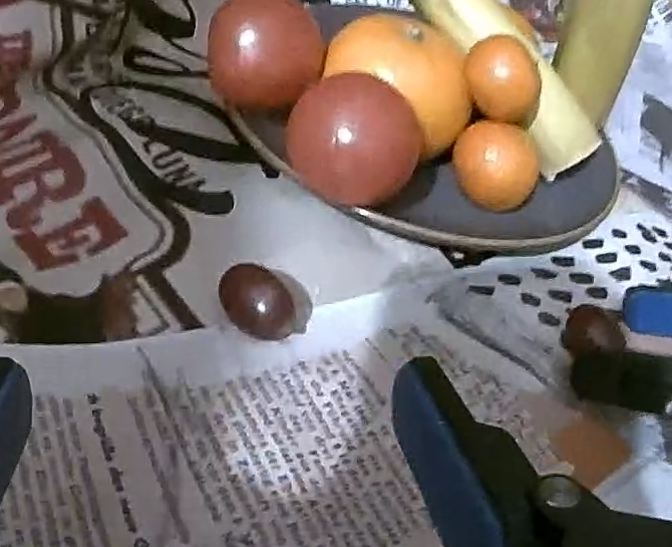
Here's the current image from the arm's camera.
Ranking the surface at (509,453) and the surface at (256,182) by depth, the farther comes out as the surface at (256,182).
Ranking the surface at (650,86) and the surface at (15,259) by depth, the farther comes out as the surface at (650,86).
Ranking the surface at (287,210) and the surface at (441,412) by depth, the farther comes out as the surface at (287,210).
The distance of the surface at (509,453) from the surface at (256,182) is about 6.9 inches.
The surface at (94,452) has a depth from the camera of 5.7 inches.
